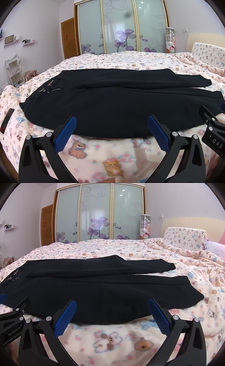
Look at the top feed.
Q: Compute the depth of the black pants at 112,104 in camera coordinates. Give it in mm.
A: 206 mm.
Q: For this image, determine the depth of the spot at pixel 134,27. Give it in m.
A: 1.631 m.
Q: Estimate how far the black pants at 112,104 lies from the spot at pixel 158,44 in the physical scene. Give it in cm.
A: 230.2 cm.
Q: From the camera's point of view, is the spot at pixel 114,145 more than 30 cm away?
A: No.
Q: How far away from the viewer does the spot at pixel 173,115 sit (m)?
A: 0.155 m.
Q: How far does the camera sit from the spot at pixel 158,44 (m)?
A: 1.742 m.
